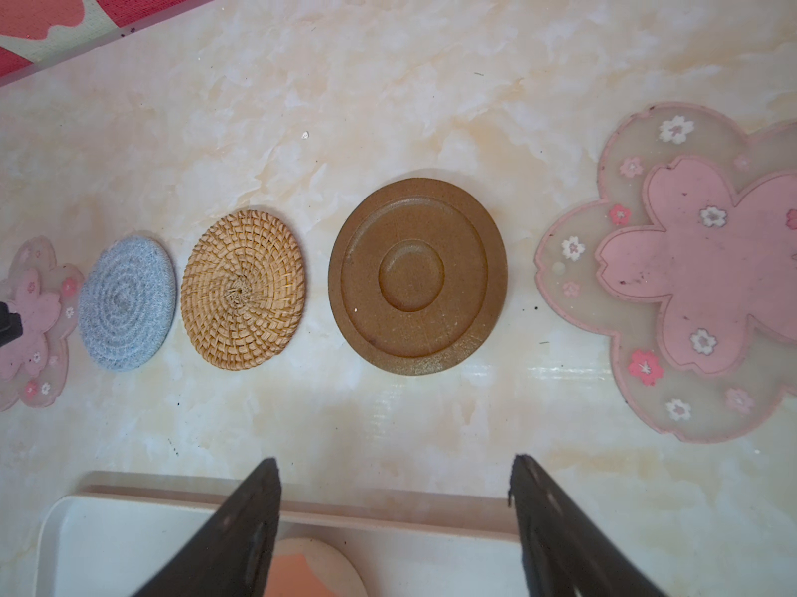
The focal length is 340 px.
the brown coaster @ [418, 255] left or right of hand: right
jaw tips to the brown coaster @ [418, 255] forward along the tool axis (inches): 5
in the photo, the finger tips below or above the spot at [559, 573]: above
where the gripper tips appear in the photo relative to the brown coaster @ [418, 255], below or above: below
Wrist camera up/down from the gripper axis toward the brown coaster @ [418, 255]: up
